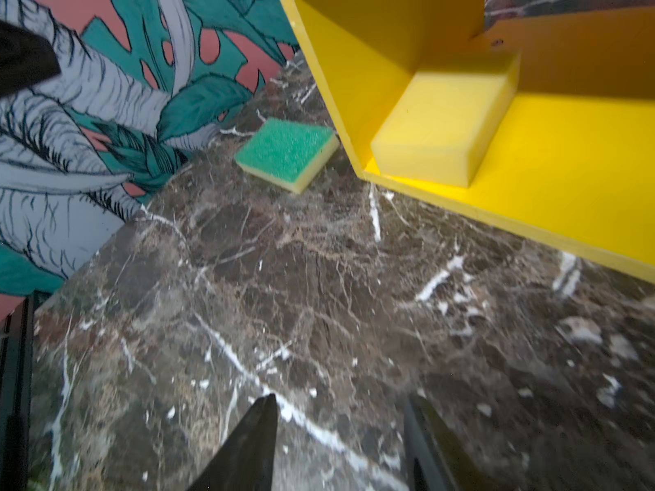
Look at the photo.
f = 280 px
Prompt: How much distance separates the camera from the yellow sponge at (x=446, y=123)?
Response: 18.4 cm

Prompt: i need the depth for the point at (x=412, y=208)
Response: 21.1 cm

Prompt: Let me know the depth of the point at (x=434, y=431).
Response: 7.1 cm

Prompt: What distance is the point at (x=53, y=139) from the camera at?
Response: 38.8 cm

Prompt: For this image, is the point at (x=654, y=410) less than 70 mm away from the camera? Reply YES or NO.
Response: NO

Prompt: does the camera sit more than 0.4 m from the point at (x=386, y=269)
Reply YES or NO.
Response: NO

